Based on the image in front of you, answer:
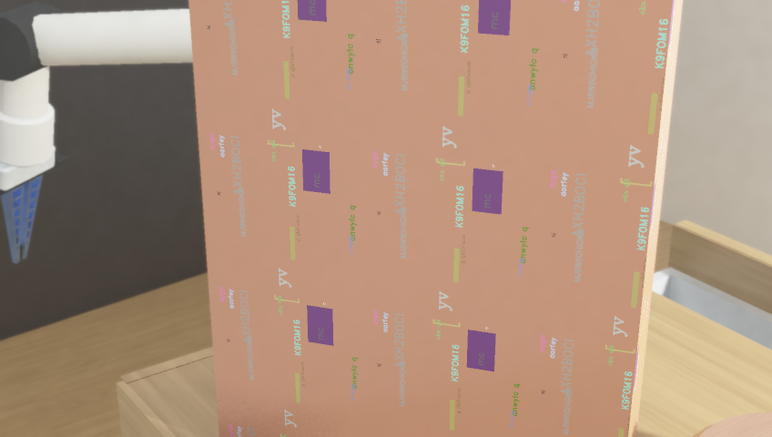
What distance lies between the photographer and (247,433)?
45.9 centimetres

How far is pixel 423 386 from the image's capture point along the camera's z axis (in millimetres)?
424

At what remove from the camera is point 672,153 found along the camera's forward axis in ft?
13.410

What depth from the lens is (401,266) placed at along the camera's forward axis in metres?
0.407

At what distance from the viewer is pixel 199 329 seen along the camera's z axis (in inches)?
135.27

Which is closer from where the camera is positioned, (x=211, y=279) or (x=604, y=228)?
(x=604, y=228)

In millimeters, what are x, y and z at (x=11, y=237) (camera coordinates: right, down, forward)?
(-383, 19, 1142)

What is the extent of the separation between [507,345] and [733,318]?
30.7 cm

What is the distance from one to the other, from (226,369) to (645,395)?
188mm

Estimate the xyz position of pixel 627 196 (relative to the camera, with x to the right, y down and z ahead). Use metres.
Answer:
(0.080, -0.007, 0.371)

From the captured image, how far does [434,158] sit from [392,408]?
0.105 metres

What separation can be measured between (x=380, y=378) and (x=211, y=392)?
107 millimetres

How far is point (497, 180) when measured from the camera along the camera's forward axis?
0.383 meters

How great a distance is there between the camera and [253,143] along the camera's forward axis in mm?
406

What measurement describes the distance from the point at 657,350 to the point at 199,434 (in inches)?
8.69

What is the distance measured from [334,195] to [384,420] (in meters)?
0.094

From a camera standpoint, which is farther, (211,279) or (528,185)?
(211,279)

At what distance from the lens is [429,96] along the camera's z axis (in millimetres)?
378

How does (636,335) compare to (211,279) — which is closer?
(636,335)

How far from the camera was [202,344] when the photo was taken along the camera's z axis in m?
3.349

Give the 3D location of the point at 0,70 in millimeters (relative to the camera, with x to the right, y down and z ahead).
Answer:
(-353, -135, 1022)
